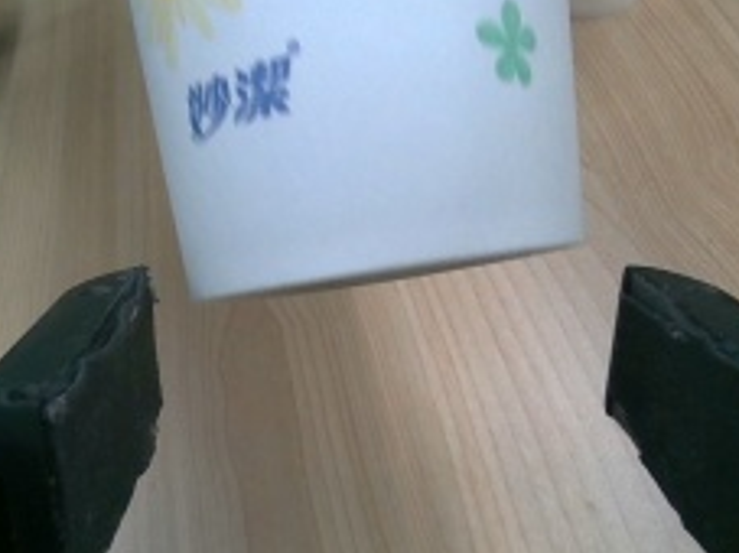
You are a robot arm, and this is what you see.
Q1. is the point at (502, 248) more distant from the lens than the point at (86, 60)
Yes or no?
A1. No

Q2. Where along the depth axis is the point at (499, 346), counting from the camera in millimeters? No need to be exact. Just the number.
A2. 219

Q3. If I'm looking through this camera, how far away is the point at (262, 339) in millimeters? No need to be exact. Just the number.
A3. 232

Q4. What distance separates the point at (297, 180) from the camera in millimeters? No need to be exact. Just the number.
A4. 75

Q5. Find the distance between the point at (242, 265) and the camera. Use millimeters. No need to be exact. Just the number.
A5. 79

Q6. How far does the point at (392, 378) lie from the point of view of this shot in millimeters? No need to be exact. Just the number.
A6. 217

